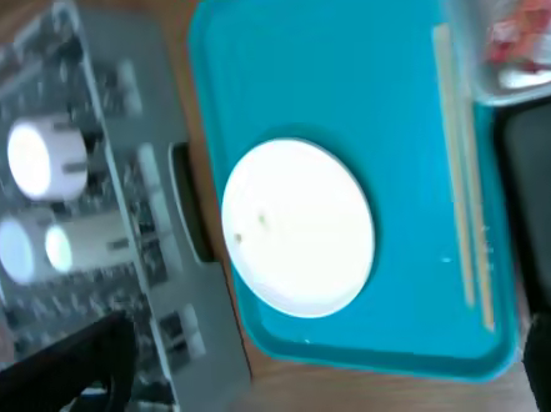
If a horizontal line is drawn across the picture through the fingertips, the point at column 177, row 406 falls below it.
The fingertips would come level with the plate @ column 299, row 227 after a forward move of 0.30 m.
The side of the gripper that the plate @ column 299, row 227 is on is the left.
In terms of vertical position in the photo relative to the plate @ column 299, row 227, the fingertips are further down.
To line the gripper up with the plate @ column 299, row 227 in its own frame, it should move 0.04 m to the left and 0.15 m down.
